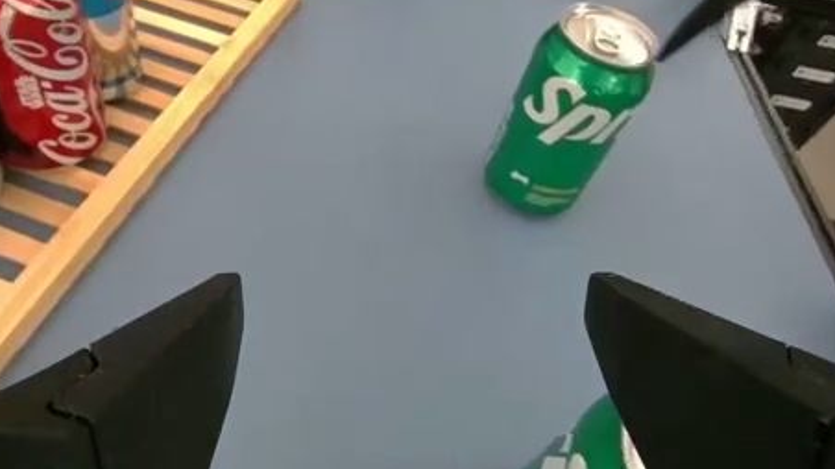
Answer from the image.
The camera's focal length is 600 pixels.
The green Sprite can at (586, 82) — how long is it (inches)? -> roughly 5.0 inches
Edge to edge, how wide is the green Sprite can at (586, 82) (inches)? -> roughly 2.4 inches
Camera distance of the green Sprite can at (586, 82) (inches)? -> roughly 12.3 inches
